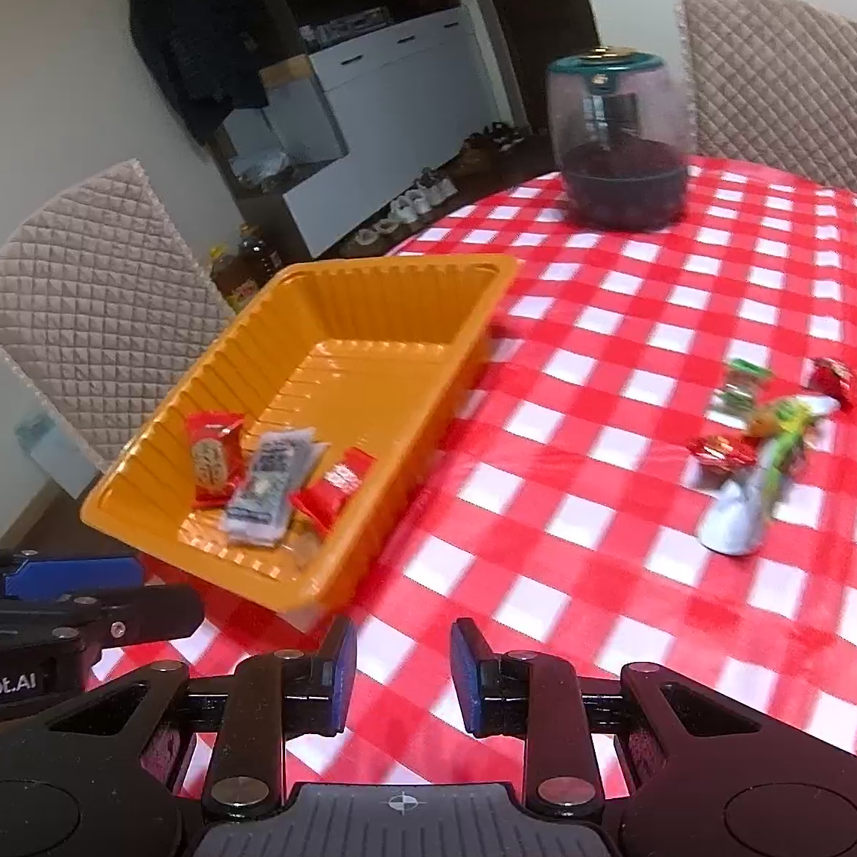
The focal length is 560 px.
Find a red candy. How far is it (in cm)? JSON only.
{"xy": [319, 501], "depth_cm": 31.3}
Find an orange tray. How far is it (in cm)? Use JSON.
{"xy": [372, 350], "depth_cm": 44.3}
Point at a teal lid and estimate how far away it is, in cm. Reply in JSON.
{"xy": [608, 57], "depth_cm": 33.0}
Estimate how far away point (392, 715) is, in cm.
25.5
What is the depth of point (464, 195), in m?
2.372
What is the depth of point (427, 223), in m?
2.274
